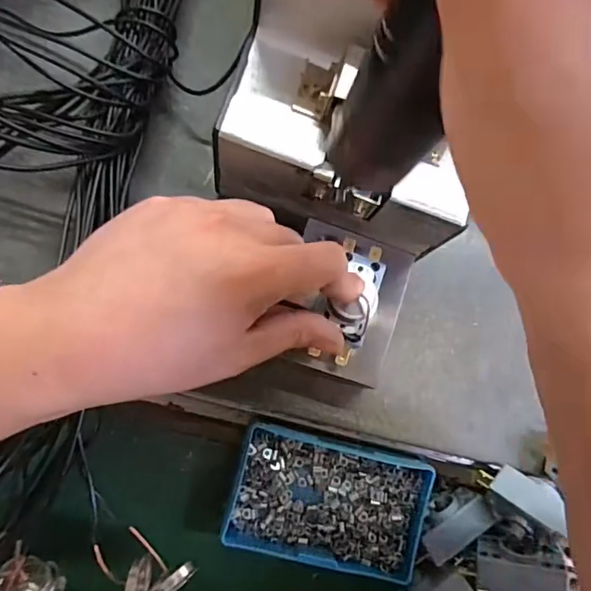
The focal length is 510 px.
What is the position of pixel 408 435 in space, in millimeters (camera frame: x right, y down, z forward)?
(68, 84, 304)

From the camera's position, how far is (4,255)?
0.899ft

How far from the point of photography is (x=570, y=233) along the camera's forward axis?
9.5cm

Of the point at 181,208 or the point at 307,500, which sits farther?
the point at 307,500

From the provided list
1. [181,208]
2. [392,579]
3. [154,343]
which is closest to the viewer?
[154,343]

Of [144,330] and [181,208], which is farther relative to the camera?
[181,208]

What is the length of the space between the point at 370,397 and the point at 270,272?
134 millimetres

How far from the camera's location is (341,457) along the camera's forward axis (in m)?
0.316

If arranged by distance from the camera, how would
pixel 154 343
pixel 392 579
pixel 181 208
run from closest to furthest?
pixel 154 343 → pixel 181 208 → pixel 392 579

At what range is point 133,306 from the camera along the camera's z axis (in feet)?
0.614

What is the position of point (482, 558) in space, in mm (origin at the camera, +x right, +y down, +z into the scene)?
(106, 149, 287)

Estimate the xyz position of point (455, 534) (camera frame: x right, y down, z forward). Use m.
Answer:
(0.095, 0.143, 0.302)

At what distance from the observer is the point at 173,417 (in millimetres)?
314

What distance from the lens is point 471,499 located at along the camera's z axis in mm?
312

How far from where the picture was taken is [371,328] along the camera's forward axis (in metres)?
0.286

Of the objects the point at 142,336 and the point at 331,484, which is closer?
the point at 142,336

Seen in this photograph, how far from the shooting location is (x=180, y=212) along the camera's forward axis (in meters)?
0.212

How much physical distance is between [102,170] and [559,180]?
0.780 feet

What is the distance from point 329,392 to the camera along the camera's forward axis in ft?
0.991

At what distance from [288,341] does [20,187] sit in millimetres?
187

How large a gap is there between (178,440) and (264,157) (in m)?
0.177
